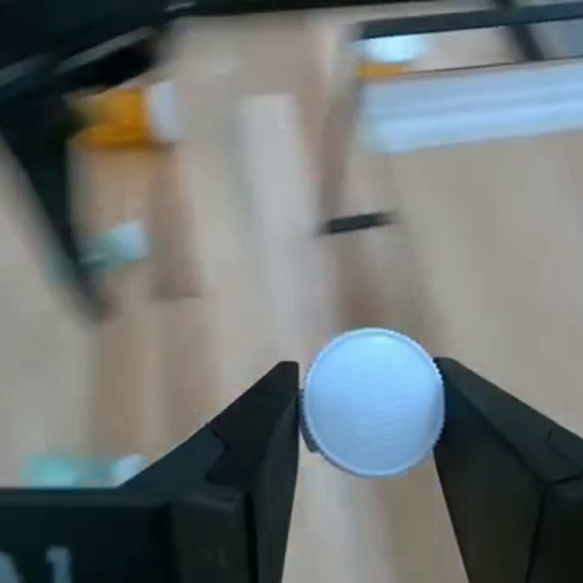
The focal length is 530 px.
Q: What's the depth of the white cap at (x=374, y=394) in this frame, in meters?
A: 0.089 m
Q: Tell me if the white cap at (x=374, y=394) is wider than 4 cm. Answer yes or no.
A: No
